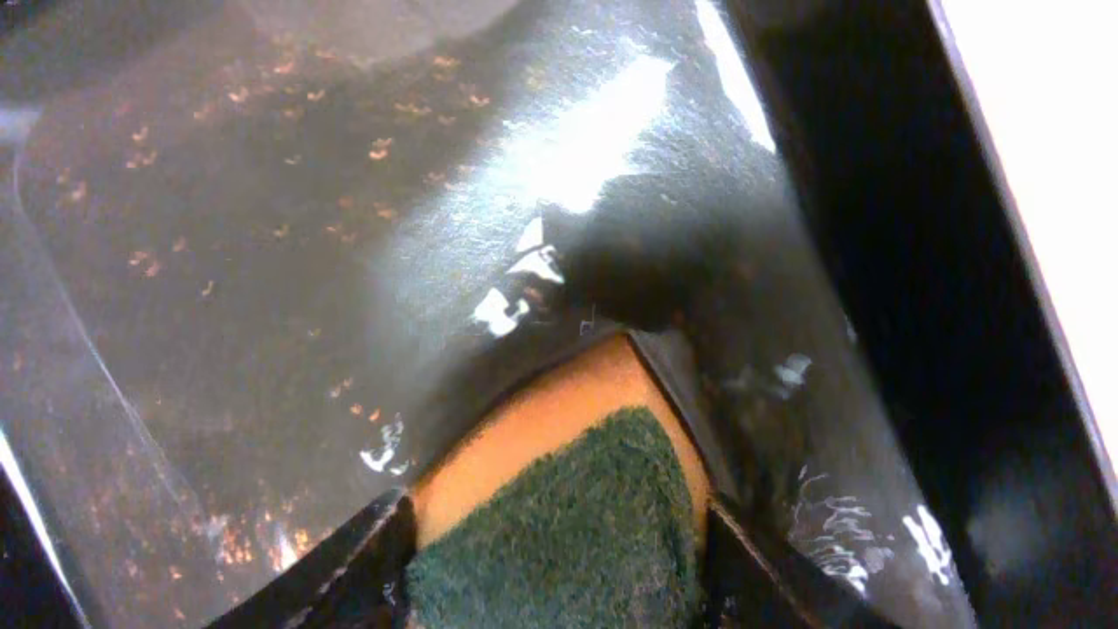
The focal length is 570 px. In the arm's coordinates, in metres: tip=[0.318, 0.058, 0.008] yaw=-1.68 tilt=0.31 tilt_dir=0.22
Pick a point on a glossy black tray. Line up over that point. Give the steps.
Glossy black tray: at (350, 208)
Going straight down, the gripper lands at: (552, 520)
Gap right in the image ~ -0.041 m
Gap up in the image ~ 0.053 m
Image right, in the arm's axes = (cos(yaw), sin(yaw)) = (cos(-1.68), sin(-1.68)) = (-0.109, -0.994)
Image up, in the arm's axes = (-sin(yaw), cos(yaw)) = (0.994, -0.109)
Move = gap right * image right + gap up * image up = -0.041 * (-0.109, -0.994) + 0.053 * (0.994, -0.109) = (0.057, 0.035) m
Goal = tip + move = (0.318, 0.058) + (0.057, 0.035) = (0.375, 0.093) m
Distance to move = sqrt(0.057**2 + 0.035**2) = 0.067 m
Already lined up (within 0.02 m)? 0.067 >= 0.02, so no
